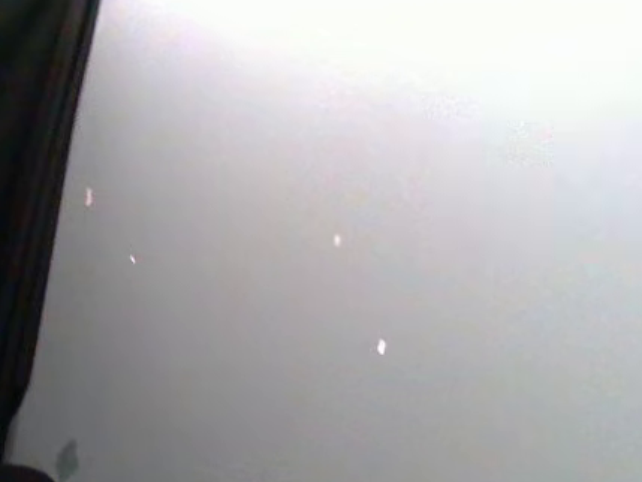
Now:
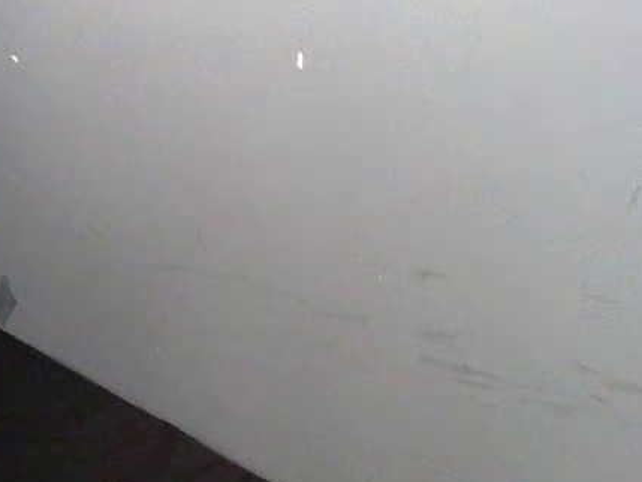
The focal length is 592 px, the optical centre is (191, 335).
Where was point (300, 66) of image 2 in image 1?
[381, 352]
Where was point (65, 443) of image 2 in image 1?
out of view
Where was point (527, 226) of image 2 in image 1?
out of view
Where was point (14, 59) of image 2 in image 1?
[132, 259]
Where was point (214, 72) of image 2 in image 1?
[304, 331]
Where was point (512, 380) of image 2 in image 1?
out of view
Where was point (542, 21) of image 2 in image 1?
[606, 389]
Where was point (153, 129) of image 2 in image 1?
[239, 360]
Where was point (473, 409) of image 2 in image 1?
out of view
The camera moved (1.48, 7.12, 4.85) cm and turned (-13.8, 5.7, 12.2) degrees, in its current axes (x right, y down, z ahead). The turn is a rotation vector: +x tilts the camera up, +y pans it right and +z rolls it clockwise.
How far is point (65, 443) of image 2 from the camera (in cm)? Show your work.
Same point in image 1: out of view, so can't triangulate
Estimated depth ~ 57.7 cm
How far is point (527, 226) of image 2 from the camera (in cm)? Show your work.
Same point in image 1: out of view, so can't triangulate
Estimated depth ~ 35.9 cm
